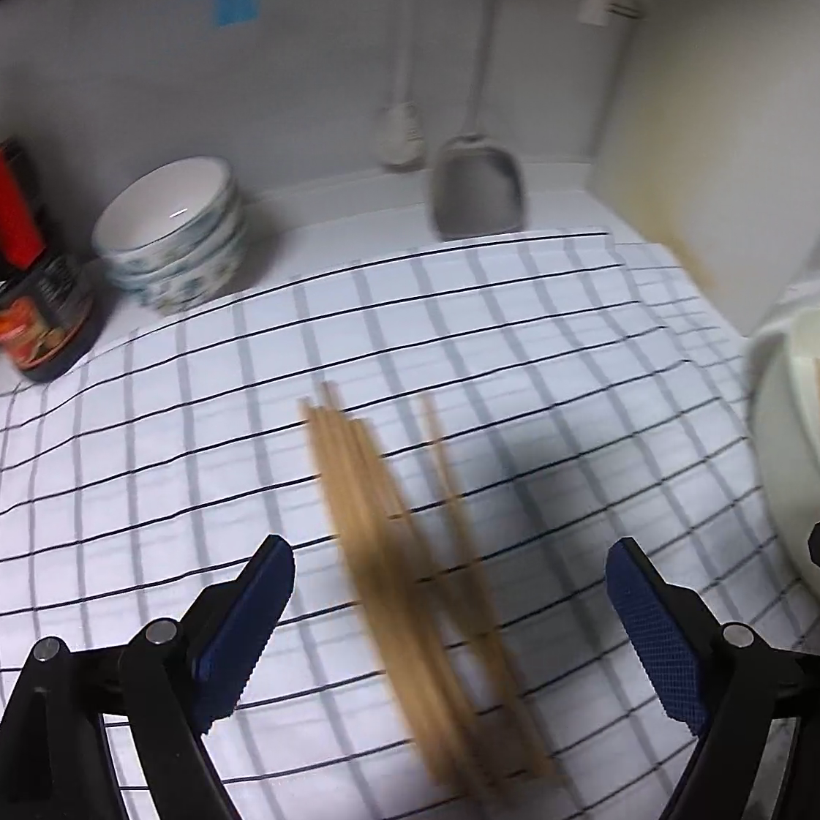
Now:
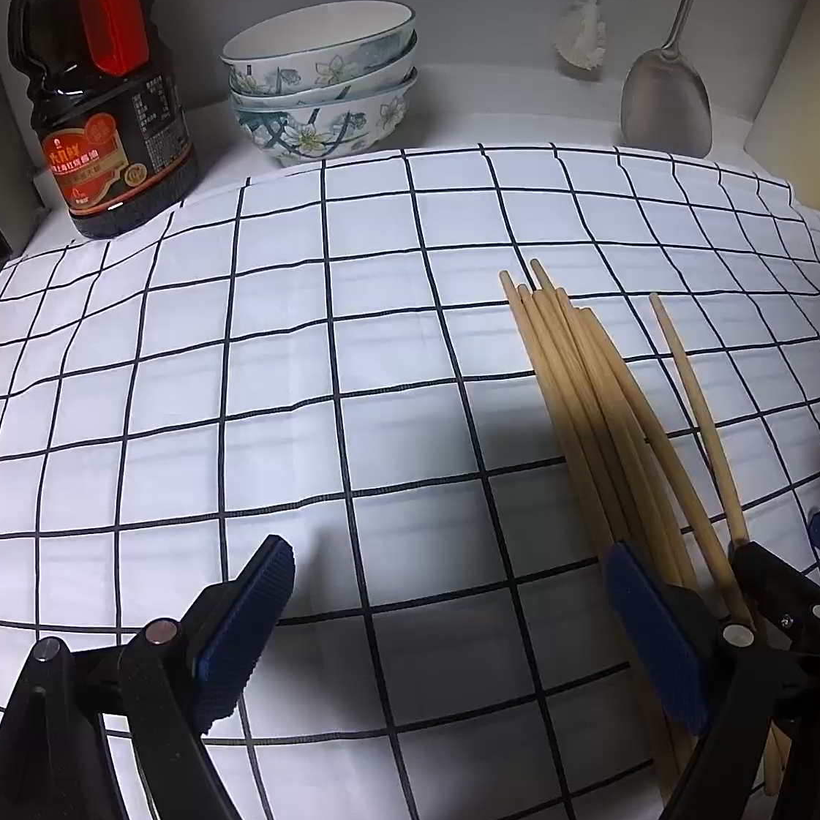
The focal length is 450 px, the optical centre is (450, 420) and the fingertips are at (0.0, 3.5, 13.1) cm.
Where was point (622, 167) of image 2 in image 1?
[421, 268]
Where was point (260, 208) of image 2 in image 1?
[142, 363]
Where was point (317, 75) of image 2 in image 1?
[160, 259]
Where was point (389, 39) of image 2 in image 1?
[205, 218]
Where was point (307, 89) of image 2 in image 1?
[156, 269]
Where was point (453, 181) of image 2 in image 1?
[274, 319]
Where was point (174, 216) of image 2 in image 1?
[87, 368]
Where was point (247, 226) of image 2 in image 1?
[136, 379]
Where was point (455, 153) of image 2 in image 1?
[277, 291]
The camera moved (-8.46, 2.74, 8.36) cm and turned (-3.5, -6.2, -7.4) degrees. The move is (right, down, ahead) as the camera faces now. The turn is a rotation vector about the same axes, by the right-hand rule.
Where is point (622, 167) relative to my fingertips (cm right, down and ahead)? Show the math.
Match in image 1: (421, 268)
Lens distortion: too large to triangulate
Estimated depth ≈ 24.7 cm
Right of the camera ≈ 11.4 cm
Down from the camera ≈ -16.7 cm
From the fingertips = (right, down, depth) - fingertips = (11.4, -16.7, 24.7) - (0.0, 3.5, 13.1) = (11.4, -20.2, 11.6) cm
Is that point where the fingertips would close? no
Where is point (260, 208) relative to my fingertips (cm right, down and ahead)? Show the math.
Match in image 1: (142, 363)
Lens distortion: too large to triangulate
Estimated depth ≈ 20.6 cm
Right of the camera ≈ -10.2 cm
Down from the camera ≈ -11.4 cm
From the fingertips = (right, down, depth) - fingertips = (-10.2, -11.4, 20.6) - (0.0, 3.5, 13.1) = (-10.2, -14.9, 7.5) cm
Is that point where the fingertips would close? no
